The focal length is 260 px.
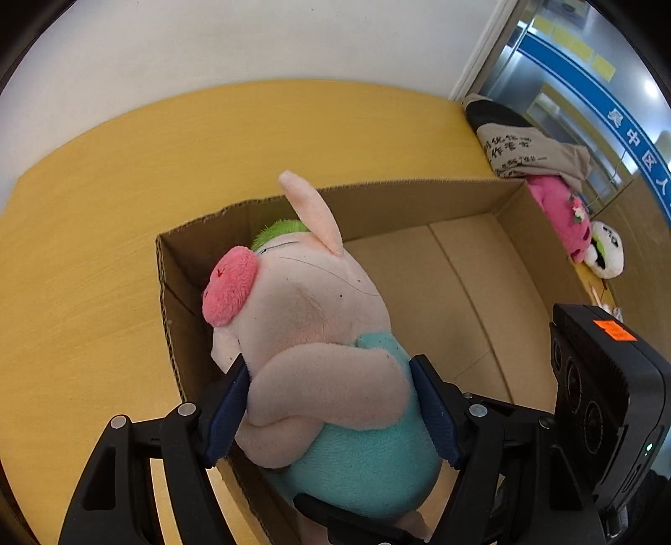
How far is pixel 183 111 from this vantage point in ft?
1.078

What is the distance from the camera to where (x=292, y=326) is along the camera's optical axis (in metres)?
0.104

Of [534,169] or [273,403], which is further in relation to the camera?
[534,169]

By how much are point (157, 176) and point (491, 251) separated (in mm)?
460

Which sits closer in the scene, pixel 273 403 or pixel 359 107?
pixel 273 403

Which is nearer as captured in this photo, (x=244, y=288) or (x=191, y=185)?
(x=244, y=288)

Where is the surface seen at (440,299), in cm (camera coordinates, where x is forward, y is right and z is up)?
(25.0, 11.2, -1.1)

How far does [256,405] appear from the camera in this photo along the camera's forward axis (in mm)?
88

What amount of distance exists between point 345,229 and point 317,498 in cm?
20.3

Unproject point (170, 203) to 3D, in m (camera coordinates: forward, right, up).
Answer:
(0.239, -0.182, 0.097)

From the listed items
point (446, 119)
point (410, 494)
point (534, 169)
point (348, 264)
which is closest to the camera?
point (410, 494)

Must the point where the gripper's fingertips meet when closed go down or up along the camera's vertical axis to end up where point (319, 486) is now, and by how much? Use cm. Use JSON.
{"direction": "down", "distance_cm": 4.4}

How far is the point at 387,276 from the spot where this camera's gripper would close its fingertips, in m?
0.135

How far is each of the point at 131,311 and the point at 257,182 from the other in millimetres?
198

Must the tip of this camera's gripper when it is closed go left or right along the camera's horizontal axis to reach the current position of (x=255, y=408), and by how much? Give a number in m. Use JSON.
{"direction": "left", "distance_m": 0.029}

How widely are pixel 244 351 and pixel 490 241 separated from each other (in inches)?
13.91

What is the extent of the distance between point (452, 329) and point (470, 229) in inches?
6.21

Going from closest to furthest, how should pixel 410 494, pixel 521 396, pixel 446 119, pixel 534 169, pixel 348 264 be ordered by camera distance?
pixel 410 494
pixel 348 264
pixel 521 396
pixel 534 169
pixel 446 119

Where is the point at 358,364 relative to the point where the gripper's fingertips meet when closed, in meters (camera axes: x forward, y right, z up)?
(-0.037, 0.010, 0.006)

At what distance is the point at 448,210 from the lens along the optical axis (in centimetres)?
27.6

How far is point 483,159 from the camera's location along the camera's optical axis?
0.461 m

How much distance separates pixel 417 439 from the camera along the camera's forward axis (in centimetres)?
8.9

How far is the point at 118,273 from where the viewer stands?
0.631 feet

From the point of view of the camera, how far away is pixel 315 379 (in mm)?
88

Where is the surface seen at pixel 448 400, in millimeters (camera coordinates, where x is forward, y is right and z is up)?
(77, 41, -39)

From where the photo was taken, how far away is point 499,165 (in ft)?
1.394

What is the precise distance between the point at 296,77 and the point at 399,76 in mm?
309
